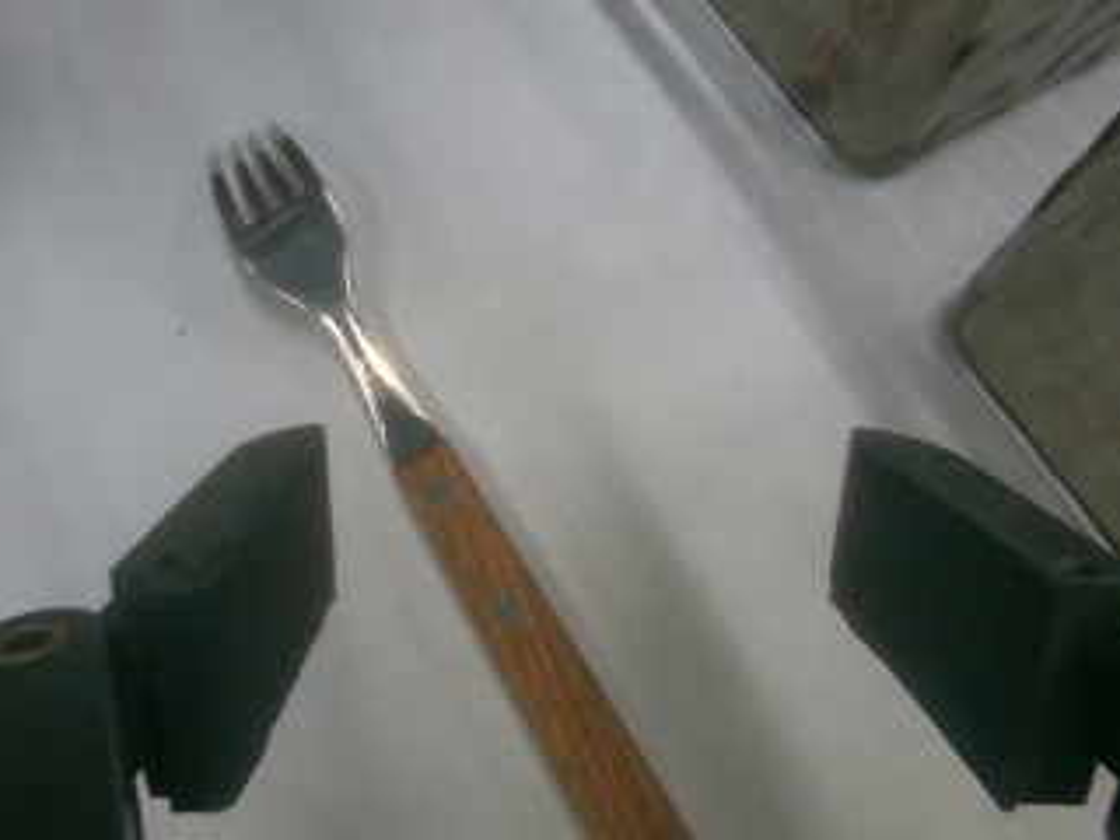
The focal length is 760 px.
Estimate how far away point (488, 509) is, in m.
0.154
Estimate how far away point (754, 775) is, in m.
0.142
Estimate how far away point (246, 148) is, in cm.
19.3
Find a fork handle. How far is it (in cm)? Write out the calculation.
Location: (603, 775)
Edges: (501, 674), (567, 635)
Size in pixels = sqrt((567 - 501)^2 + (674 - 635)^2) = 77 px
True size: about 1.5 cm
Distance from the camera = focal length * true size / size in pixels = 760 * 1.5 / 77 = 14.8 cm
